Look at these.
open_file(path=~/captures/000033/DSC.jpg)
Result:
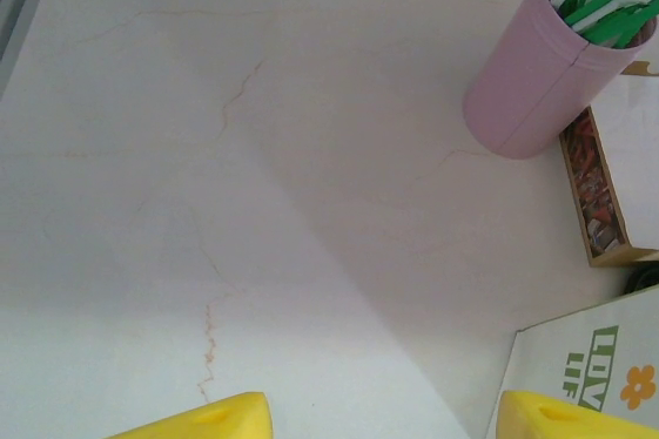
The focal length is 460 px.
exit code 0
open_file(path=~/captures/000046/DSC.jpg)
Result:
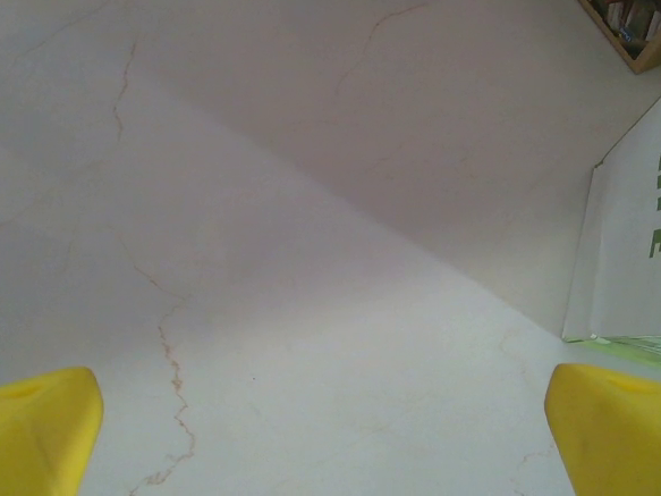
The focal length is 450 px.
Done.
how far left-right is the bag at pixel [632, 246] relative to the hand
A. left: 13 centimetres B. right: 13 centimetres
B
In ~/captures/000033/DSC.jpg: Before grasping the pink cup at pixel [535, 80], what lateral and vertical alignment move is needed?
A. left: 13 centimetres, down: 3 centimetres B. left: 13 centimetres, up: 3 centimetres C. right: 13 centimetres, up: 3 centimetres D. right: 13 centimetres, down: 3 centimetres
C
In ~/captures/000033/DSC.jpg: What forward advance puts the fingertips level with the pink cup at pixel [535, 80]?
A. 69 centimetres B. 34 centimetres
B
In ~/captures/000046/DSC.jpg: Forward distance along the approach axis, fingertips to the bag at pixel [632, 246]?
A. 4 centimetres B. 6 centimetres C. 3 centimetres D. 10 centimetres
D
